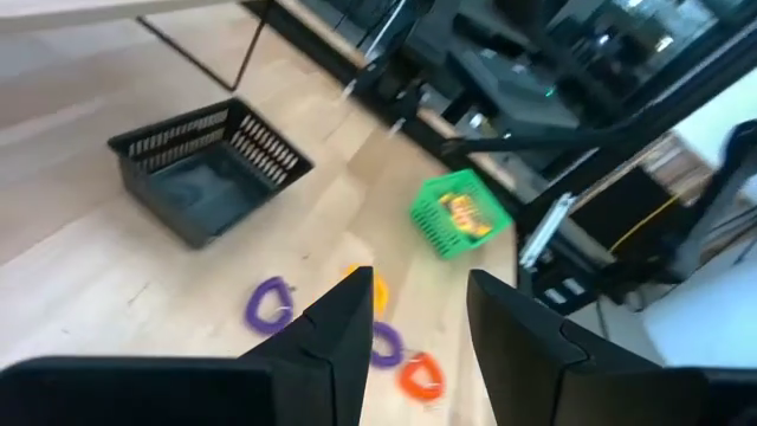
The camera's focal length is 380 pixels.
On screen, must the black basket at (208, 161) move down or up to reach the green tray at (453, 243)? down
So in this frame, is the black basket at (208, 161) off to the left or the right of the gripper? left
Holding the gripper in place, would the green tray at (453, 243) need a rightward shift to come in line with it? no
